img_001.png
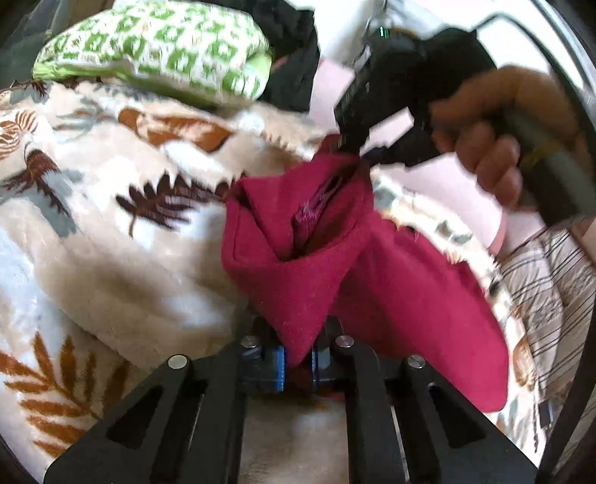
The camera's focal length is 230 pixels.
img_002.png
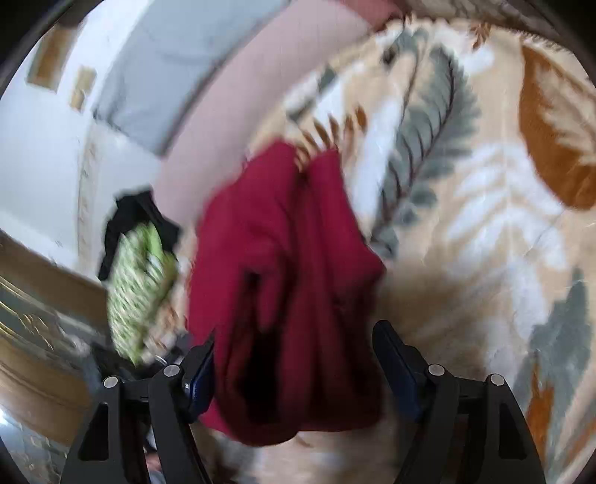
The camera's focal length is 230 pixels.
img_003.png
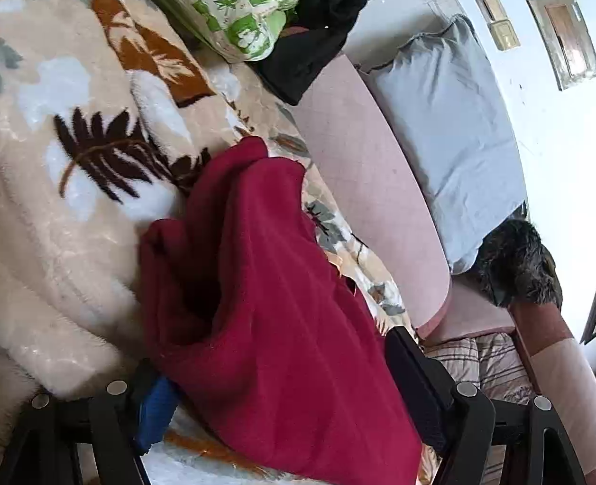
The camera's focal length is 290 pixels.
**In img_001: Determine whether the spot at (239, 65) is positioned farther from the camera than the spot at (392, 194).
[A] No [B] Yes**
A

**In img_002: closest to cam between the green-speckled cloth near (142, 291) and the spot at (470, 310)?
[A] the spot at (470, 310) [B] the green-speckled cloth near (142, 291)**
A

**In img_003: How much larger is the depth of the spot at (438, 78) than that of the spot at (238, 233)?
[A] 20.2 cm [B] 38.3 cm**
B

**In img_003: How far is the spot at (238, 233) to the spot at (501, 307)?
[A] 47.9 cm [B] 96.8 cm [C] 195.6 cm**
B

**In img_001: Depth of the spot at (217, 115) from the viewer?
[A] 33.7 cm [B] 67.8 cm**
A

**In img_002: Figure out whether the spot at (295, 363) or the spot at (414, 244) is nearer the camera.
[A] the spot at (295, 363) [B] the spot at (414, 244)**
A

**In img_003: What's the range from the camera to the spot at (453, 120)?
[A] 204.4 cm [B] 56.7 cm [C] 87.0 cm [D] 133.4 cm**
B

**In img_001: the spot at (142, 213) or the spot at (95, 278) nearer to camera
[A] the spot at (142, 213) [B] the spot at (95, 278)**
B

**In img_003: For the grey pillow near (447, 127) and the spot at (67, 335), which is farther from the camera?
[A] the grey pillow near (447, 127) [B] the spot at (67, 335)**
A

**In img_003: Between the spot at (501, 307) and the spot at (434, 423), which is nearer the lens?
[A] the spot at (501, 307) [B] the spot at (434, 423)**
B

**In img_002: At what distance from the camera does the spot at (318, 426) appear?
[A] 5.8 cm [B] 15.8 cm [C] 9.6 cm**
C

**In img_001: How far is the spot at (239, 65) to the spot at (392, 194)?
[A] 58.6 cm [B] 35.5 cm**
B

